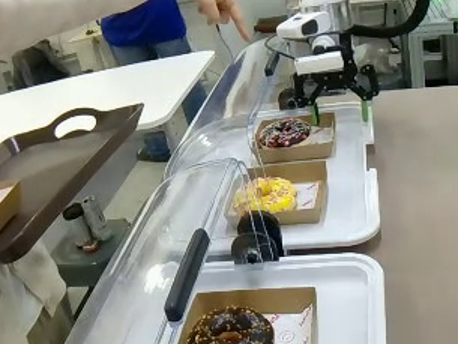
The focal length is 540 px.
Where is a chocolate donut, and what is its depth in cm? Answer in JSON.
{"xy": [232, 340], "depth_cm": 55.7}
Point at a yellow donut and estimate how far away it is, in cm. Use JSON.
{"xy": [266, 194], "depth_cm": 78.1}
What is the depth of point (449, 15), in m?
2.455
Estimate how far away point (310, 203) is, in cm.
78.0
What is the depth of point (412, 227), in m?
0.720
